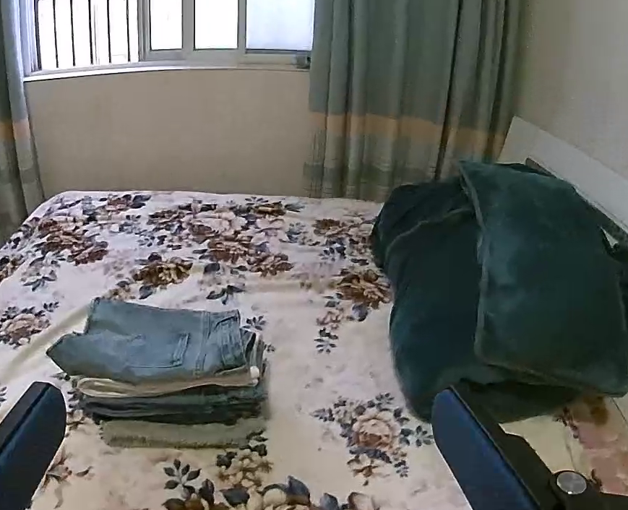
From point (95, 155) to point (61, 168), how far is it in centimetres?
21.5

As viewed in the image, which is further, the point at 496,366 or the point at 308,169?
the point at 308,169

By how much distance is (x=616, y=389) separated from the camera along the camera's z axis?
783 mm

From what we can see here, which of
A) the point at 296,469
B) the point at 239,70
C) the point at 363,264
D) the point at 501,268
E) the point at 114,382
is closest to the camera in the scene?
the point at 114,382

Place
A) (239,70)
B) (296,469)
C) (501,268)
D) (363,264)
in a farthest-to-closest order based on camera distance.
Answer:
(239,70) → (363,264) → (501,268) → (296,469)

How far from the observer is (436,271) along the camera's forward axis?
1014 millimetres

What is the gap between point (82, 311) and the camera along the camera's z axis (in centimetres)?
108.1

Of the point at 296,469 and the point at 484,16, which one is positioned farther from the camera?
the point at 484,16

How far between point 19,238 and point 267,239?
938 mm

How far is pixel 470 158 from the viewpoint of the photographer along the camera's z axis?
6.276ft

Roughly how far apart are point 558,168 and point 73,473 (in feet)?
5.592

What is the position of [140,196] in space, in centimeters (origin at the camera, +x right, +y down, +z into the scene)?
(-71.6, -24.6, 173.6)

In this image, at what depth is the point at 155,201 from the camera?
66.80 inches

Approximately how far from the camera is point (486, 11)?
1.583 metres

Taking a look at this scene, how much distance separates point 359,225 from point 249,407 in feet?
3.204

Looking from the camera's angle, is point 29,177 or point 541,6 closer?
point 541,6

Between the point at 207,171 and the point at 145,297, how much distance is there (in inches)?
38.21

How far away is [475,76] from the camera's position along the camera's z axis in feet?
5.709

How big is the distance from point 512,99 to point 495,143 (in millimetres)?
223

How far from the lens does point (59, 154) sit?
1905 millimetres

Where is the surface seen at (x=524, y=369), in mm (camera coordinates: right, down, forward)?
(422, 220, 788)

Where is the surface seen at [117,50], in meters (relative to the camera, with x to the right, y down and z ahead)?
(-0.952, -1.044, 1.900)

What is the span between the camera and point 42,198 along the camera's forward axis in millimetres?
1954
